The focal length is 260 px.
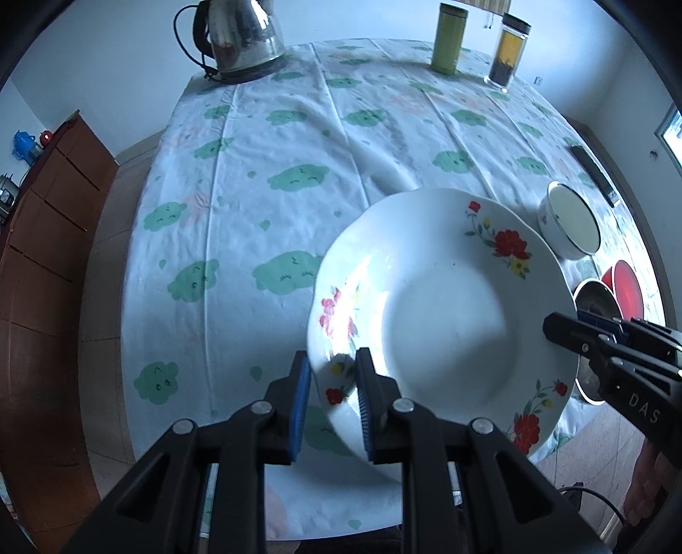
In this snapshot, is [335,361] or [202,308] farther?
[202,308]

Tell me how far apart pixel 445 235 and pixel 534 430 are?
0.141 m

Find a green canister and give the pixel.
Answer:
(447, 38)

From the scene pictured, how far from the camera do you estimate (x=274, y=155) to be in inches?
11.98

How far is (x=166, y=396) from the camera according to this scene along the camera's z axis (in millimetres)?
214

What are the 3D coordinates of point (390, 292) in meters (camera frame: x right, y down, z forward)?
(0.033, 0.000, 0.150)

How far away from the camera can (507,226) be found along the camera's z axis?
0.145 meters

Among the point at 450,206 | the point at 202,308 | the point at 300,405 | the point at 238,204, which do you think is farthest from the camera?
the point at 238,204

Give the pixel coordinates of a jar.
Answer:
(507, 51)

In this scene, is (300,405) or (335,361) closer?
(300,405)

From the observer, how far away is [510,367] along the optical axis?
13.7 cm

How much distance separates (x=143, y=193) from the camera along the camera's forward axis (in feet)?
1.001

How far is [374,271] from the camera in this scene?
0.472ft

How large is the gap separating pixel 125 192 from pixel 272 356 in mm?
2106

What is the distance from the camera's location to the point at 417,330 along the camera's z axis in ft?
0.482

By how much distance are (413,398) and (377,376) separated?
0.183 feet

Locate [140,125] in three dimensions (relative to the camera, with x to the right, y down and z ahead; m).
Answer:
(-1.564, -1.339, 1.336)

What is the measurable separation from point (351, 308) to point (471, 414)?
101mm

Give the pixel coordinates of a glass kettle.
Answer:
(238, 38)

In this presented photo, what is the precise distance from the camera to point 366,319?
141 millimetres

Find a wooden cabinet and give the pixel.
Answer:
(42, 221)
